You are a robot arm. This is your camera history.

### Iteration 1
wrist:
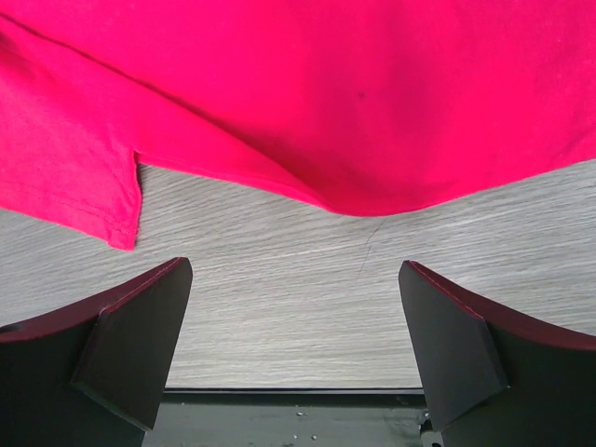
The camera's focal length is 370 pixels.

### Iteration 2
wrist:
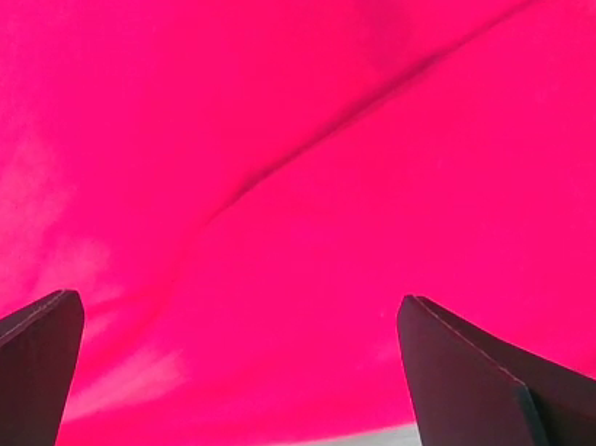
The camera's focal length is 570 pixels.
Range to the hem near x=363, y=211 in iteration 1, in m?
0.198 m
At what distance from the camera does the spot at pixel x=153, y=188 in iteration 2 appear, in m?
0.250 m
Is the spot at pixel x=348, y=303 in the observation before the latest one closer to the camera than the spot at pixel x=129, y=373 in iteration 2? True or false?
true
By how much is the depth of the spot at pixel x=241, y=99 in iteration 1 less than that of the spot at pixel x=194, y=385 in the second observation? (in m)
0.092 m
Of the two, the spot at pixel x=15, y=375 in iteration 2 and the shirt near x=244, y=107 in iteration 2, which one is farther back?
the shirt near x=244, y=107 in iteration 2
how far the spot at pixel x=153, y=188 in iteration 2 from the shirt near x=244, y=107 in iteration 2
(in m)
0.057 m
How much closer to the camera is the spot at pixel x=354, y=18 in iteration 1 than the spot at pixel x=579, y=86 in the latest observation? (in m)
0.037 m
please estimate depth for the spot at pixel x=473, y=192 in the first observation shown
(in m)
0.176 m
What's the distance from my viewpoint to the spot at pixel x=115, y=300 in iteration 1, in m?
0.094 m
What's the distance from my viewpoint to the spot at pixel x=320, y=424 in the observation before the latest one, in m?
0.294 m
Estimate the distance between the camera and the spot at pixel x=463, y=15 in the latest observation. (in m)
0.197 m
